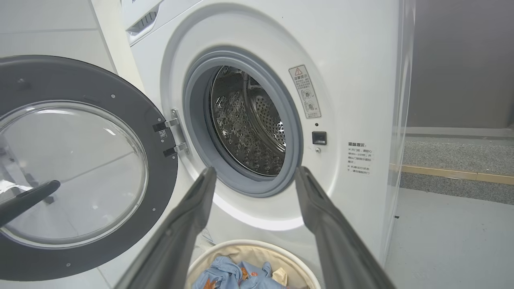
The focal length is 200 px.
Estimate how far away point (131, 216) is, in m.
0.474
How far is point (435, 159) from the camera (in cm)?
77.7
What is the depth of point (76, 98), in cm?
38.6
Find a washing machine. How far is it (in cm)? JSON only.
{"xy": [275, 77], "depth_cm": 31.8}
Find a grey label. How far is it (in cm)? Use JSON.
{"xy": [298, 73], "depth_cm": 29.3}
